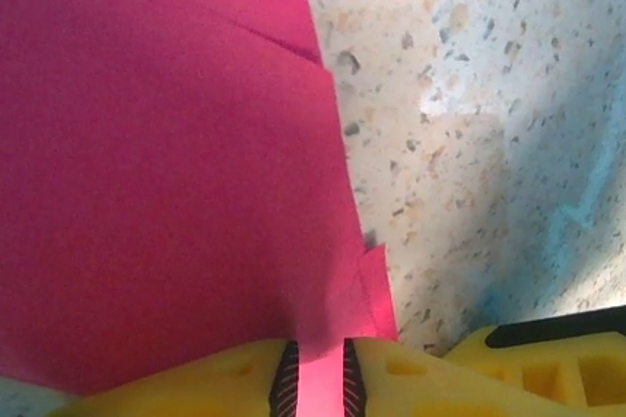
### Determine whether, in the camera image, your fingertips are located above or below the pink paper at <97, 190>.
below

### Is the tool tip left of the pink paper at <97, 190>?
no

